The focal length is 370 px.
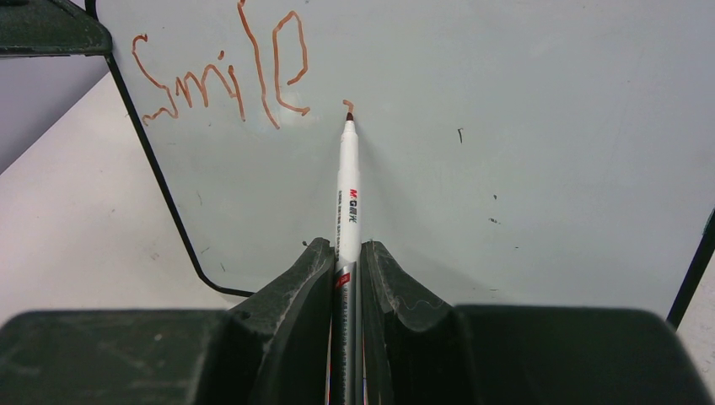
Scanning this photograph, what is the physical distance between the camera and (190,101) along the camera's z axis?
20.2 cm

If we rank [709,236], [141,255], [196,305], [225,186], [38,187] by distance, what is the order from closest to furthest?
1. [709,236]
2. [225,186]
3. [196,305]
4. [141,255]
5. [38,187]

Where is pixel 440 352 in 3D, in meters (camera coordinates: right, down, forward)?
(0.008, 0.015, 0.036)

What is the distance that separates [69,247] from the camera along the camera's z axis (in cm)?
36.4

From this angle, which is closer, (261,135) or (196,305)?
(261,135)

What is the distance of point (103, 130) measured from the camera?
437mm

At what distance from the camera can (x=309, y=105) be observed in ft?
0.60

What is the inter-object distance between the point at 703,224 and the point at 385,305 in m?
0.17

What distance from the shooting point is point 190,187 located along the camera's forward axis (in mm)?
236

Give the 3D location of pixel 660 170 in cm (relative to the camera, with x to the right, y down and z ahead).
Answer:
(13.0, -1.4, 15.4)

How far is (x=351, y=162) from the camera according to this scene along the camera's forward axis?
158mm

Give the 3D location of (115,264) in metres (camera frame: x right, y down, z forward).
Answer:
(-0.226, 0.059, 0.341)

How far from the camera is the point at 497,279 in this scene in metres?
0.20

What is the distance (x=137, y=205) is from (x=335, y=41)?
0.30 meters

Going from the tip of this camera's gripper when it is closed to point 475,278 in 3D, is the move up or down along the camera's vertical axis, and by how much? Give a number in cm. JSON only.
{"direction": "down", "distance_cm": 2.5}

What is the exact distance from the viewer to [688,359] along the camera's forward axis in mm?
31

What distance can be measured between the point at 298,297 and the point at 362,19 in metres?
0.12

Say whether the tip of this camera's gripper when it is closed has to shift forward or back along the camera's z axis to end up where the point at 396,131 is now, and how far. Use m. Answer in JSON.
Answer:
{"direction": "forward", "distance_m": 0.028}

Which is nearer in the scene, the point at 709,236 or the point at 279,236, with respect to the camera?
the point at 709,236

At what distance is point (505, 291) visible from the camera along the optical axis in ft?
0.68

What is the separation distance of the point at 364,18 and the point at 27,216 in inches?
17.68

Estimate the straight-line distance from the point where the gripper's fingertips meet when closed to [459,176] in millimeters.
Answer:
70

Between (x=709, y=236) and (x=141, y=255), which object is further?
(x=141, y=255)

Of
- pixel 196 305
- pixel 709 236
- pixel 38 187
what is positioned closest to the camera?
pixel 709 236

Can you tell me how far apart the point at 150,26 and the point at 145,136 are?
0.224ft

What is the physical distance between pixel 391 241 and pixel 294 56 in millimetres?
111

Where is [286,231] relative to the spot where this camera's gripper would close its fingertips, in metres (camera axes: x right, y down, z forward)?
(-0.040, 0.000, 0.081)
